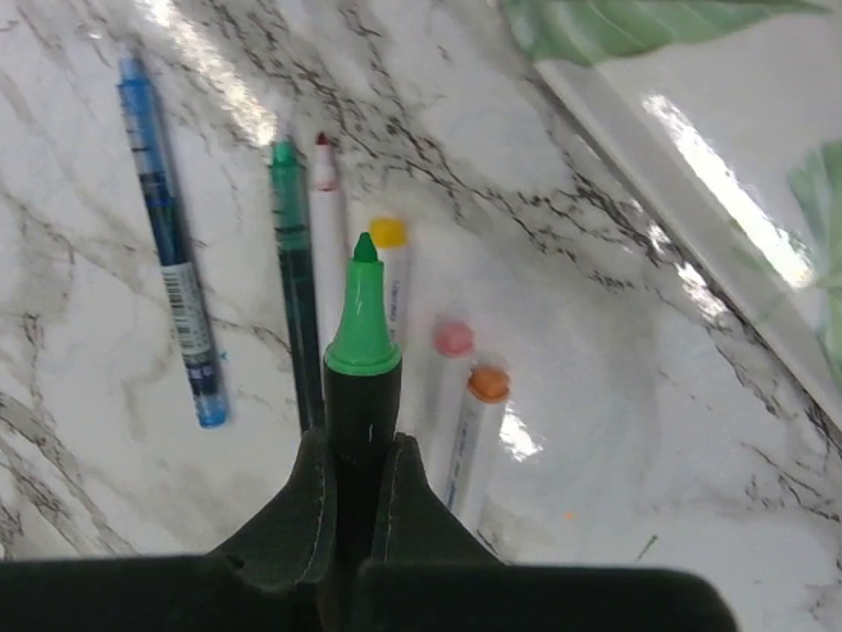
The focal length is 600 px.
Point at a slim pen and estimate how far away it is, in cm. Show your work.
Position in the image: (136, 90)
Edge pixels: (128, 58), (214, 426)
Span in pixels = sqrt((214 - 128)^2 + (426 - 58)^2) = 378 px
Real span ≈ 11.5 cm
Depth = focal length * real span / span in pixels = 600 * 11.5 / 378 = 18.3 cm
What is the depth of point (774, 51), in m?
0.14
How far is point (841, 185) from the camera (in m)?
0.15
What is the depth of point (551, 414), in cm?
19.2
